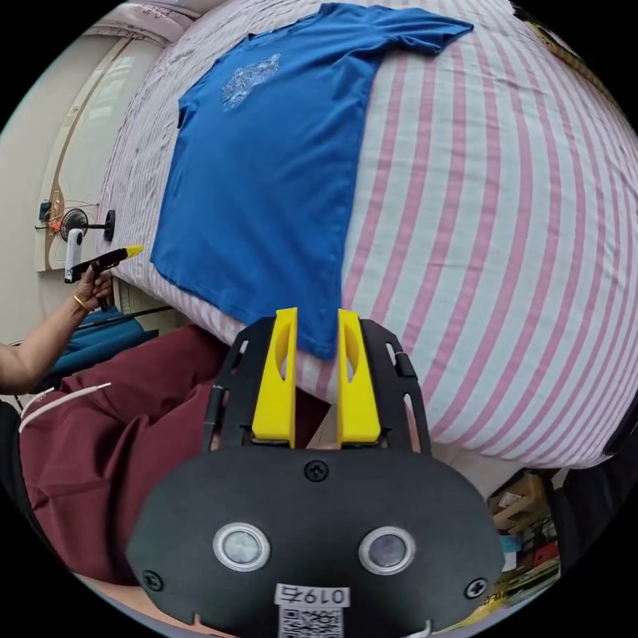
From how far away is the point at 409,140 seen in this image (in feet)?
0.440

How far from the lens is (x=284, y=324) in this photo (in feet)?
0.337

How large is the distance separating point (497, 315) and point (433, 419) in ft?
0.365

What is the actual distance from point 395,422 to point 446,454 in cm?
104.1

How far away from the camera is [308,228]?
0.193m

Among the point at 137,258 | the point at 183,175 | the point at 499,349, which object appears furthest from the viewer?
the point at 137,258

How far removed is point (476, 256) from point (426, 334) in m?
0.079

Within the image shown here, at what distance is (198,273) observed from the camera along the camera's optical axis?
0.280 metres

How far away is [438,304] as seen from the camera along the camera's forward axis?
0.506 ft

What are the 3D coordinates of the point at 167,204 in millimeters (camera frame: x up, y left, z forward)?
(241, 322, 317)

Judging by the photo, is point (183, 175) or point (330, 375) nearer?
point (330, 375)

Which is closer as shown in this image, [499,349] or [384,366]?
[384,366]

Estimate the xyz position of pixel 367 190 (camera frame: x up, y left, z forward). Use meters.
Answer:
(0.120, -0.046, 0.166)

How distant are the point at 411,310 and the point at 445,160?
0.462 feet

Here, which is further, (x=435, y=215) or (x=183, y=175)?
(x=183, y=175)

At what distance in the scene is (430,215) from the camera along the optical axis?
0.145m

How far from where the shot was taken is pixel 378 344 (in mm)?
94

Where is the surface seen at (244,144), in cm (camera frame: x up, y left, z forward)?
(23.7, 10.1, 20.4)

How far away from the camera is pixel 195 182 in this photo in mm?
260

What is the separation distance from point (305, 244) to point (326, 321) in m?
0.080

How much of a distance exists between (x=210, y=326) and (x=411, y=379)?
29.9 centimetres

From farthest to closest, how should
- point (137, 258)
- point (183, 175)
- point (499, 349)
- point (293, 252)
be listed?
point (137, 258) > point (183, 175) > point (293, 252) > point (499, 349)

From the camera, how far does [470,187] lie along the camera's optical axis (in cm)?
12.2
